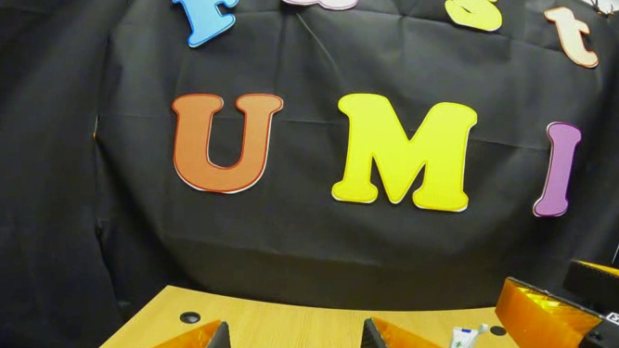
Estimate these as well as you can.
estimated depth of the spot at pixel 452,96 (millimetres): 353
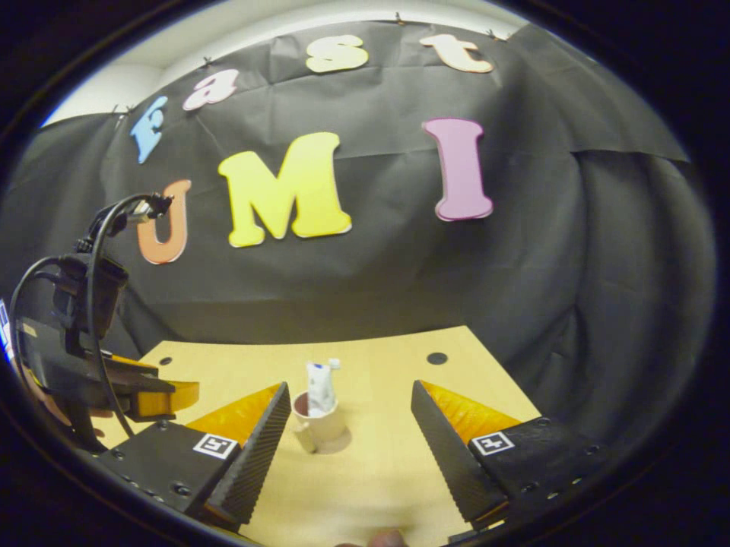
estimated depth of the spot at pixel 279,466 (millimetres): 278
